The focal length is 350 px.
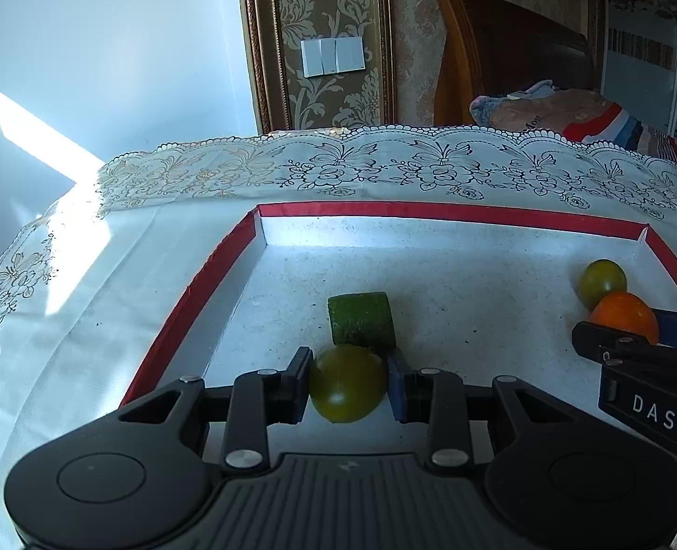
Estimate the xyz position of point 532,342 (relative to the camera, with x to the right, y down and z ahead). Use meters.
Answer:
(0.108, 0.038, 0.171)

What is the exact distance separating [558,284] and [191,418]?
0.223 m

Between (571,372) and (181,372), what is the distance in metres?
0.203

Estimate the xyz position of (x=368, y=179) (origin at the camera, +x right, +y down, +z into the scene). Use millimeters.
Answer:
(29, -95, 341)

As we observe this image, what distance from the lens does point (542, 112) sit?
855 millimetres

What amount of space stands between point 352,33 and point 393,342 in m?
0.816

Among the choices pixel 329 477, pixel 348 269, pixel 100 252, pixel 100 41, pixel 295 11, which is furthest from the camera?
pixel 295 11

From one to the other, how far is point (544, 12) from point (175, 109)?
181.2cm

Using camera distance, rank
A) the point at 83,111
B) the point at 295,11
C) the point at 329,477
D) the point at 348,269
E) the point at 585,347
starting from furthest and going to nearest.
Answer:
the point at 295,11
the point at 83,111
the point at 348,269
the point at 585,347
the point at 329,477

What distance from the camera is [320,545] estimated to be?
4.0 cm

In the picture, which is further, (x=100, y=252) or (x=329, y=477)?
(x=100, y=252)

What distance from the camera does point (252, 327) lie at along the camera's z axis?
19.9 centimetres

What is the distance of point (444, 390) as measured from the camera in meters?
0.089

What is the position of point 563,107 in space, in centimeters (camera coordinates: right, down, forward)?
(81.0, -60.4, 96.9)

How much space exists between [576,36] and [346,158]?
2217 millimetres

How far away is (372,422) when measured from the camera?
14.9 cm

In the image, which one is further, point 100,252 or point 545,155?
point 545,155

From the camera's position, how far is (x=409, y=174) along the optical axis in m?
0.350

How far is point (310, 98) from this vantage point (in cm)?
73.2

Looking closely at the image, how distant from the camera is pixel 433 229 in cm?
23.5

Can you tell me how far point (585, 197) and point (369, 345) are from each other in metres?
0.303

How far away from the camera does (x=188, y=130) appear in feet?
2.164

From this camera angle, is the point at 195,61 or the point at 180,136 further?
the point at 180,136
